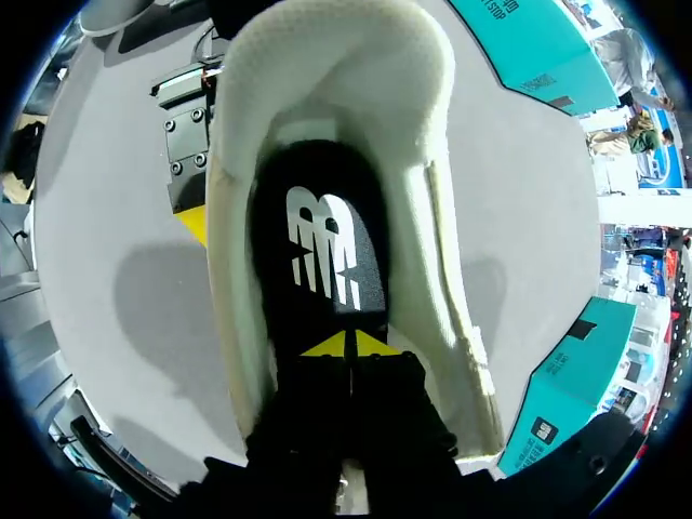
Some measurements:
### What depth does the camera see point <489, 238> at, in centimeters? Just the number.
17.7

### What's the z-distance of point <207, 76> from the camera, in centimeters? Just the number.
6.4

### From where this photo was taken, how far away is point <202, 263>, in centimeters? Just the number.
12.5

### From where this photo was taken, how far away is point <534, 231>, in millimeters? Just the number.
196

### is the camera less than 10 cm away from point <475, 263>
no

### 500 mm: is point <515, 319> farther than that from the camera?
no

